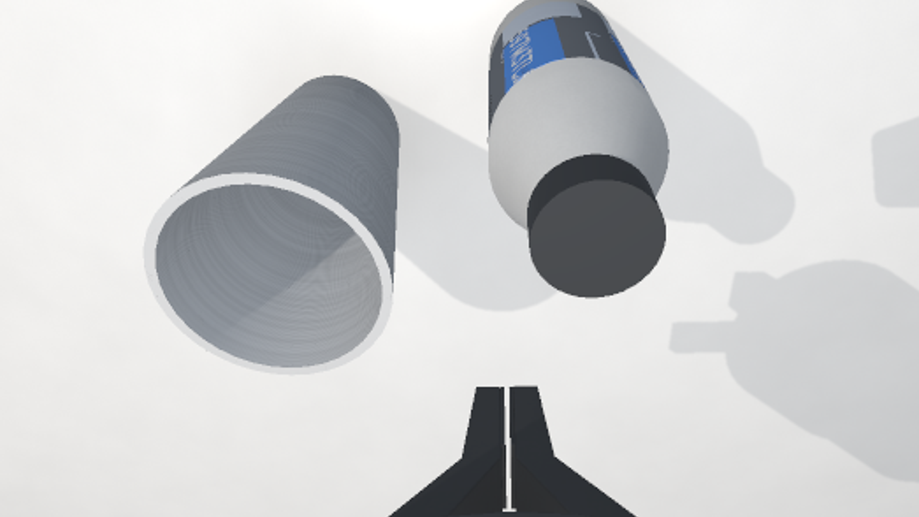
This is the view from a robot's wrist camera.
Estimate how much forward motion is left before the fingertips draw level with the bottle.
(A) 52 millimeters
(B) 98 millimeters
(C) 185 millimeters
A
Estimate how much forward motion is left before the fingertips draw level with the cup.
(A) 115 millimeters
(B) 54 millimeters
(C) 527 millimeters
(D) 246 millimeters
A
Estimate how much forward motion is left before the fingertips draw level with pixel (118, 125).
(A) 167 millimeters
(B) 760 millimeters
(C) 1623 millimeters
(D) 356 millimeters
A
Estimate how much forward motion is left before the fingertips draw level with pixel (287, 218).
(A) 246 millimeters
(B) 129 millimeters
B
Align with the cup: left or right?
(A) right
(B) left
B
